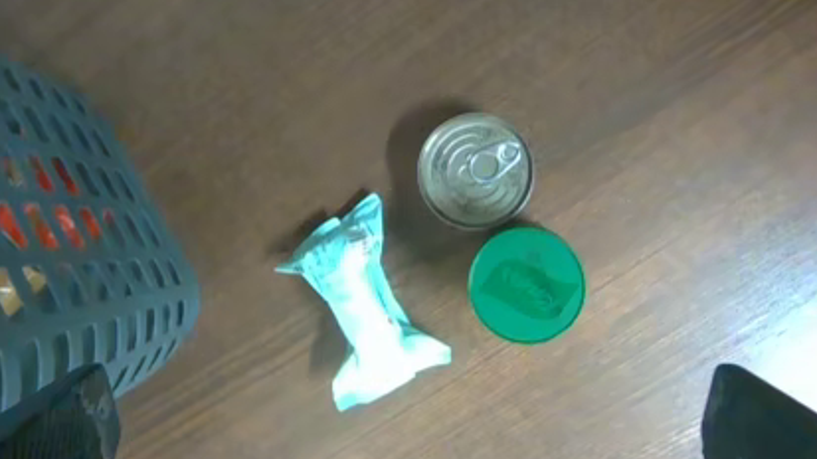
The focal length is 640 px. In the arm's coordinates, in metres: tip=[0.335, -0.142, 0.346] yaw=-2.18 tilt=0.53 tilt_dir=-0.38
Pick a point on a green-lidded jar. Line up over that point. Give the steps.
Green-lidded jar: pixel (527, 283)
Spot straight below the gripper: (480, 264)
Offset right in the image ≈ 0.026 m
Offset up in the image ≈ -0.010 m
Image right, in the arm's axes = (cos(yaw), sin(yaw)) = (cos(-2.18), sin(-2.18)) = (-0.572, -0.820)
Image up, in the arm's axes = (-sin(yaw), cos(yaw)) = (0.820, -0.572)
Move = offset right * image right + offset up * image up = 0.026 * (-0.572, -0.820) + (-0.010) * (0.820, -0.572) = (-0.023, -0.016) m
Target = tip + move = (0.335, -0.142) + (-0.023, -0.016) = (0.312, -0.158) m
Length of the move = sqrt((-0.023)^2 + (-0.016)^2) = 0.028 m
Already lined up (within 0.02 m)? 0.028 >= 0.02, so no
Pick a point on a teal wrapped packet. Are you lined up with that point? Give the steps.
Teal wrapped packet: pixel (364, 303)
Spot straight below the gripper: (480, 264)
Offset right in the image ≈ -0.076 m
Offset up in the image ≈ -0.029 m
Image right, in the arm's axes = (cos(yaw), sin(yaw)) = (cos(-2.18), sin(-2.18)) = (-0.572, -0.820)
Image up, in the arm's axes = (-sin(yaw), cos(yaw)) = (0.820, -0.572)
Move = offset right * image right + offset up * image up = -0.076 * (-0.572, -0.820) + (-0.029) * (0.820, -0.572) = (0.020, 0.079) m
Target = tip + move = (0.335, -0.142) + (0.020, 0.079) = (0.355, -0.063) m
Length of the move = sqrt(0.020^2 + 0.079^2) = 0.081 m
Lined up (within 0.02 m)? 0.081 >= 0.02, so no
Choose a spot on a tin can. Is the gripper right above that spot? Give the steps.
Tin can: pixel (473, 171)
Spot straight below the gripper: (480, 264)
Offset right in the image ≈ -0.006 m
Offset up in the image ≈ 0.057 m
Image right, in the arm's axes = (cos(yaw), sin(yaw)) = (cos(-2.18), sin(-2.18)) = (-0.572, -0.820)
Image up, in the arm's axes = (-sin(yaw), cos(yaw)) = (0.820, -0.572)
Move = offset right * image right + offset up * image up = -0.006 * (-0.572, -0.820) + 0.057 * (0.820, -0.572) = (0.050, -0.028) m
Target = tip + move = (0.335, -0.142) + (0.050, -0.028) = (0.385, -0.170) m
Length of the move = sqrt(0.050^2 + (-0.028)^2) = 0.057 m
Lined up (within 0.02 m)? 0.057 >= 0.02, so no
